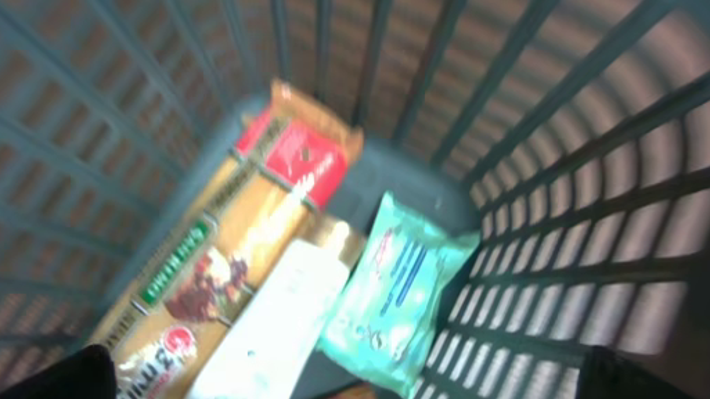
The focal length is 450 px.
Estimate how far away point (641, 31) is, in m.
0.172
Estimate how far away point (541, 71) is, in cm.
22.2
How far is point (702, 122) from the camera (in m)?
0.166
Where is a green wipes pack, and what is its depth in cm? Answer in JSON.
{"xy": [378, 335], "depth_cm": 32.5}
